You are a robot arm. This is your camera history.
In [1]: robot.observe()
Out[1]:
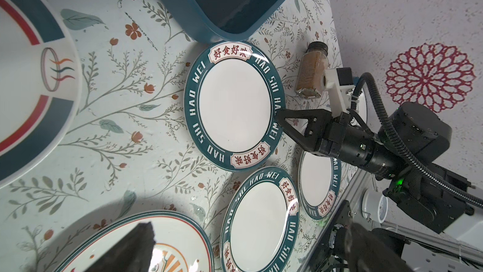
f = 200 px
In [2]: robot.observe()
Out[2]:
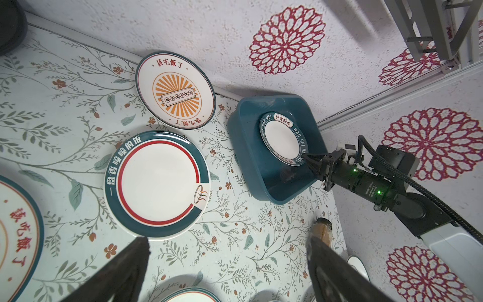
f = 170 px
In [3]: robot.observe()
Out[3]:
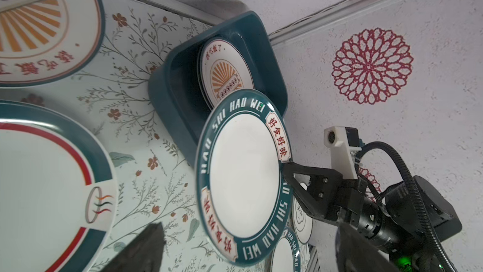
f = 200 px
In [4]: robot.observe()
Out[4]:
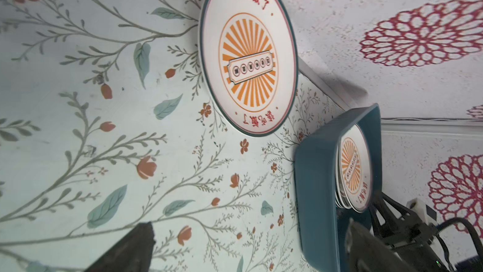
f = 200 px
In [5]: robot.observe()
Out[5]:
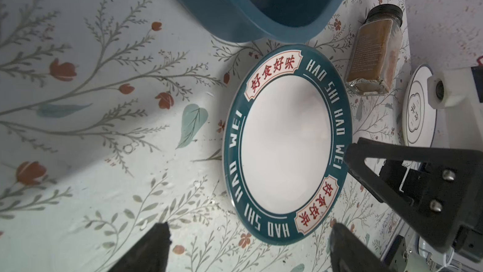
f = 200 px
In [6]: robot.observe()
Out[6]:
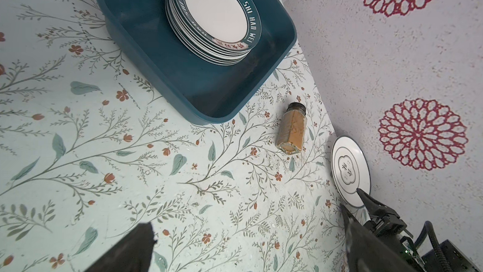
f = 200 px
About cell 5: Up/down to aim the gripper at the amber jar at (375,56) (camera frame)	up
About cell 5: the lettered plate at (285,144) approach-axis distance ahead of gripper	11.5 centimetres
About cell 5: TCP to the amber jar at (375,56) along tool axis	19.1 centimetres
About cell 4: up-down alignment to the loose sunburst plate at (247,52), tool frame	4.2 centimetres up
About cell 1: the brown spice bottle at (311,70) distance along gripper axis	34.3 centimetres
